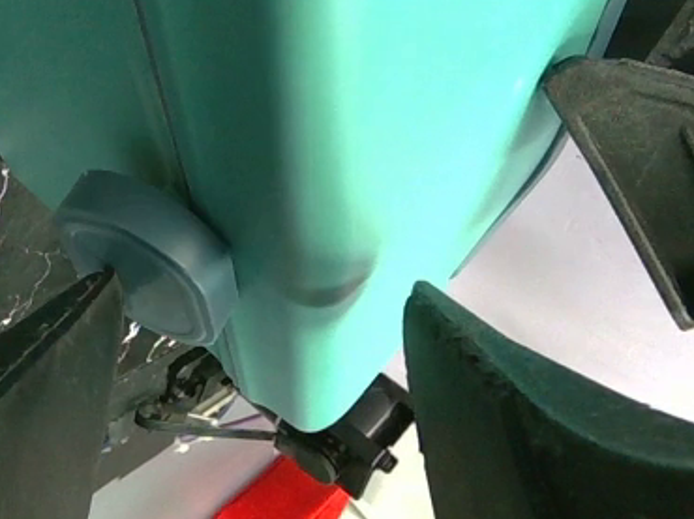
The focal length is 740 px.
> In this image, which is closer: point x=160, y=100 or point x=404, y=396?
point x=160, y=100
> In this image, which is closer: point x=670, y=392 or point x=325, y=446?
point x=325, y=446
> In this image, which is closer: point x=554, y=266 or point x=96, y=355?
point x=96, y=355
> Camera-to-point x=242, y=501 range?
roughly 90.5cm
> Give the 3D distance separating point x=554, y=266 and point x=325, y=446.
roughly 33.9cm
